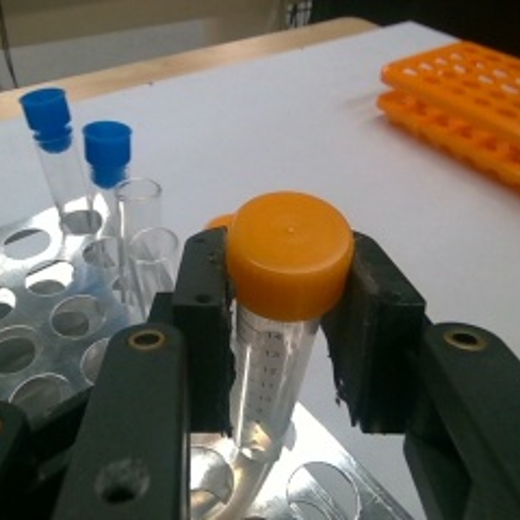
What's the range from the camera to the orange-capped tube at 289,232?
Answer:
3.7 in
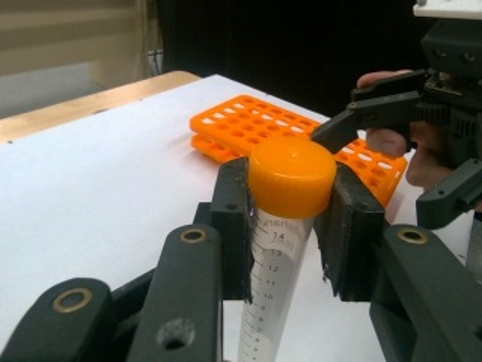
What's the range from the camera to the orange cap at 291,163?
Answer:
3.6 in
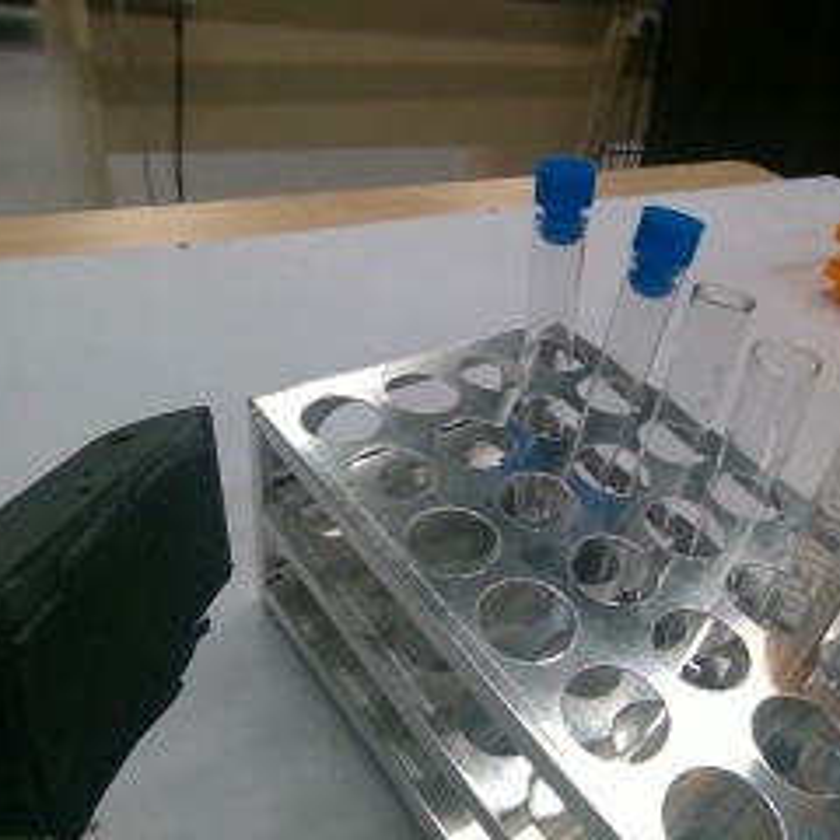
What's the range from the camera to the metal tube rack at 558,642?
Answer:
5.5 in
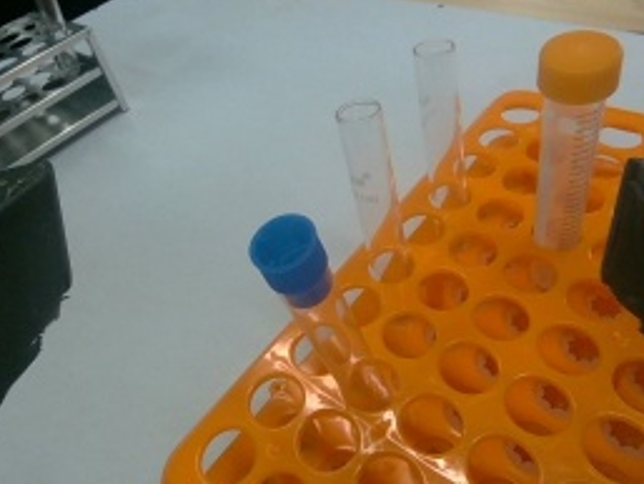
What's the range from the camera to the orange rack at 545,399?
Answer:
6.6 in
